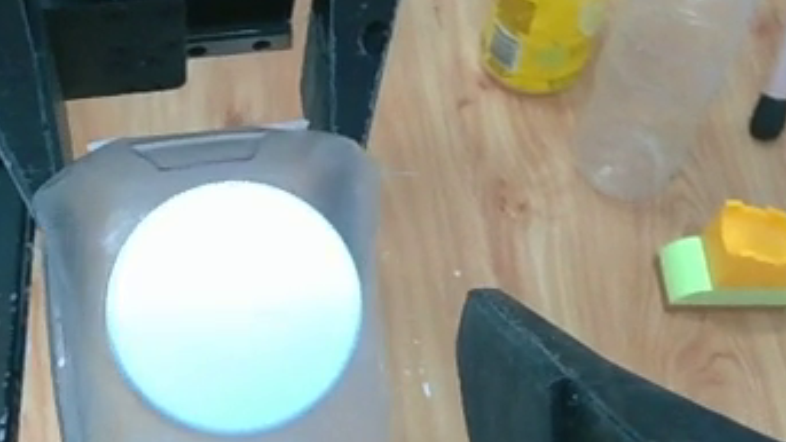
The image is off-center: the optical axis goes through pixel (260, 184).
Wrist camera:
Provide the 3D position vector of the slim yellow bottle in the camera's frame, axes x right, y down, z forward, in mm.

(159, -98, 537)

